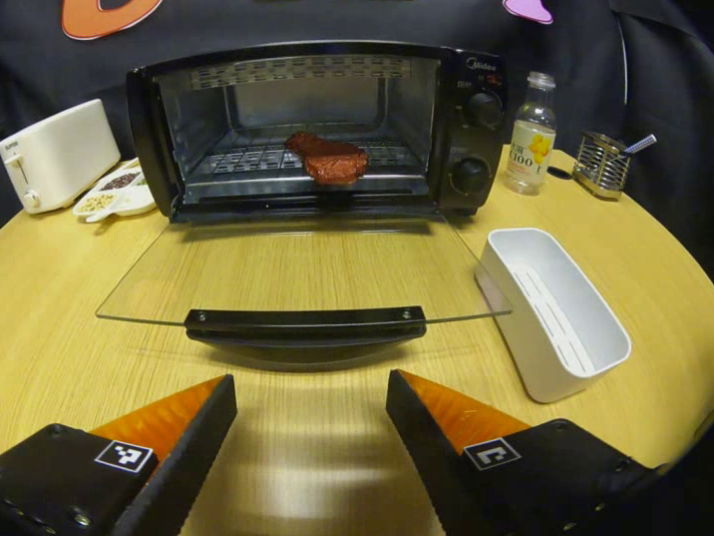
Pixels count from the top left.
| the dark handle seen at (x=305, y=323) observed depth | 0.167 meters |
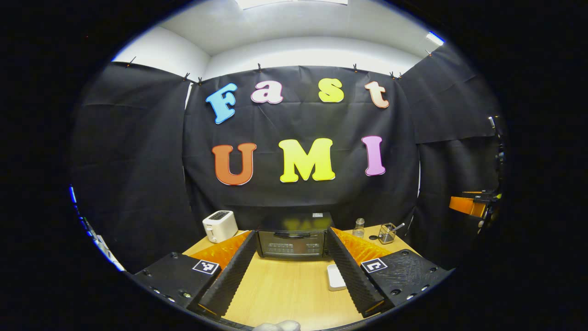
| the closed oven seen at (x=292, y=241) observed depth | 0.514 meters |
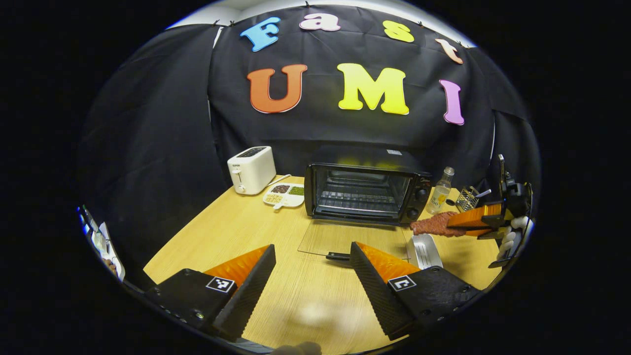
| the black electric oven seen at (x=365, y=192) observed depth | 0.514 meters |
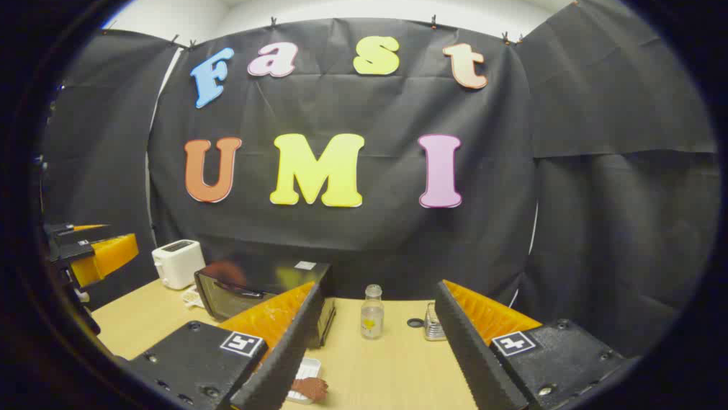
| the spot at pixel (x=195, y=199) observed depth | 0.875 meters |
